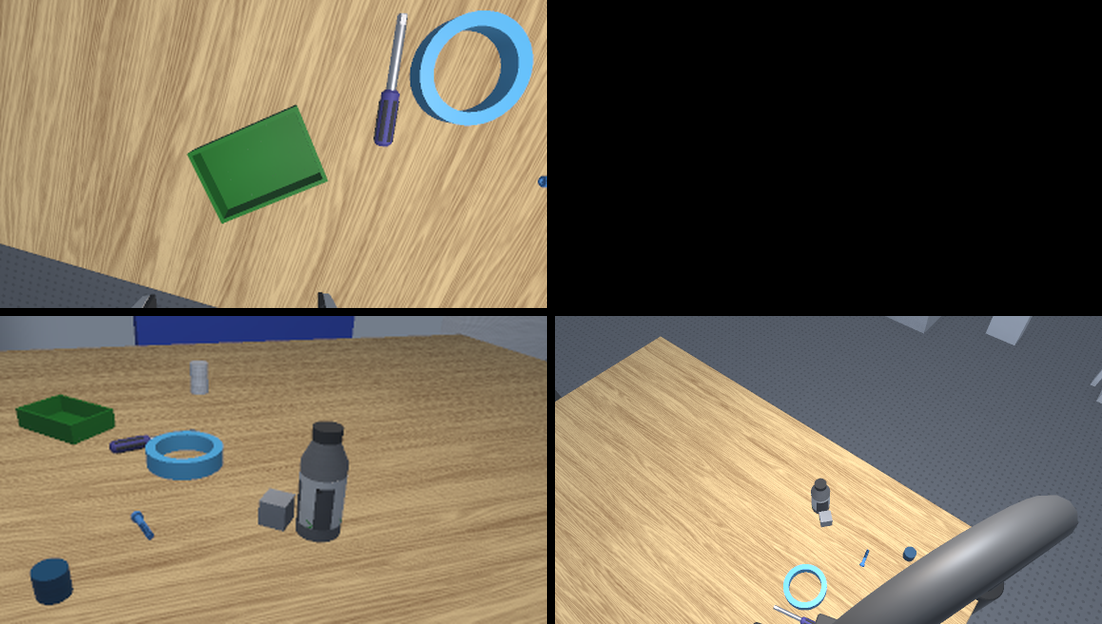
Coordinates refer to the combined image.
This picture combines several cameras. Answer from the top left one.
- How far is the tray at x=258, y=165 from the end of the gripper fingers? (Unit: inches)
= 9
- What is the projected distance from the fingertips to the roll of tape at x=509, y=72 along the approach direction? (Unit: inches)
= 8
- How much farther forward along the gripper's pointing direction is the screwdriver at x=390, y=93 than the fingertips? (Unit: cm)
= 20
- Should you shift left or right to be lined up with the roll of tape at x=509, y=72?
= right
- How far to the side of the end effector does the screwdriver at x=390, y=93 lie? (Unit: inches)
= right 5
